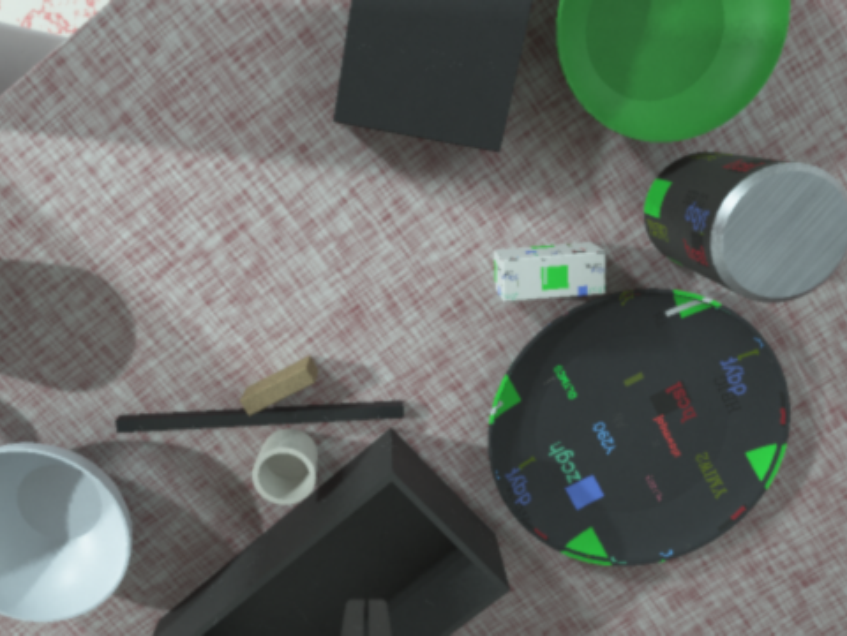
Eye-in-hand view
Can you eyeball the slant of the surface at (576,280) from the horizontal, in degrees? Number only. 0
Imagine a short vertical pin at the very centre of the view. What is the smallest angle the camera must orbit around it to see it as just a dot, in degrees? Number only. 16
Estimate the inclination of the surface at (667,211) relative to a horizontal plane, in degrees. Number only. 90
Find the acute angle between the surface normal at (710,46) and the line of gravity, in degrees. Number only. 2
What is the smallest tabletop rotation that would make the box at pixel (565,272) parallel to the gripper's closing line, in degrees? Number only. 6
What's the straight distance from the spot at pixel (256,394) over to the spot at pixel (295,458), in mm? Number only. 63
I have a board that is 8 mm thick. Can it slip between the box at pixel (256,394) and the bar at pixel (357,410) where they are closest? Nope.
